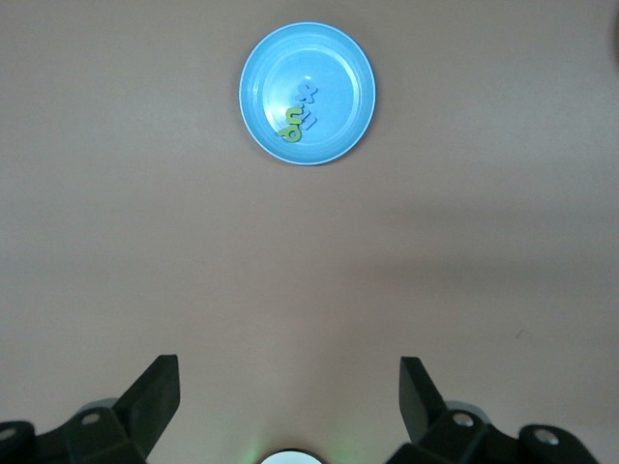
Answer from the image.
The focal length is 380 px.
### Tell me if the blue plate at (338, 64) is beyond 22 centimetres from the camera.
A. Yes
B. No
A.

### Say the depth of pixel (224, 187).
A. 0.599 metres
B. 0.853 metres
A.

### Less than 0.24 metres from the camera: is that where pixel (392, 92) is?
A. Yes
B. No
B.

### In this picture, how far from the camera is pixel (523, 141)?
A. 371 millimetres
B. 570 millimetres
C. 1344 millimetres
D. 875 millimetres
B.

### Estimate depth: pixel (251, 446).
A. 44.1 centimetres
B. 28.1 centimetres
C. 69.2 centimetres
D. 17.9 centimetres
C.

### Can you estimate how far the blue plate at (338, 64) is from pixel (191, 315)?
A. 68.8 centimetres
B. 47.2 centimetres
B.

